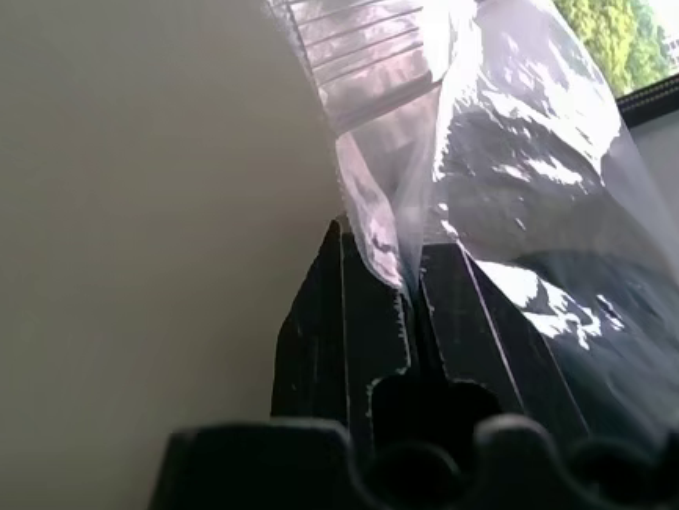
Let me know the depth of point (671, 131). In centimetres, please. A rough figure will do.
85 cm

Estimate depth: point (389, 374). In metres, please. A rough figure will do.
0.07 m

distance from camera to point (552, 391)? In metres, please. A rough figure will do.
0.07 m

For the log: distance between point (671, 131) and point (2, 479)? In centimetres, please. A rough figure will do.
93 cm

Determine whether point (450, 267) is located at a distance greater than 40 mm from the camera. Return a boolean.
true

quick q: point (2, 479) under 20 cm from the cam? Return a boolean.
true

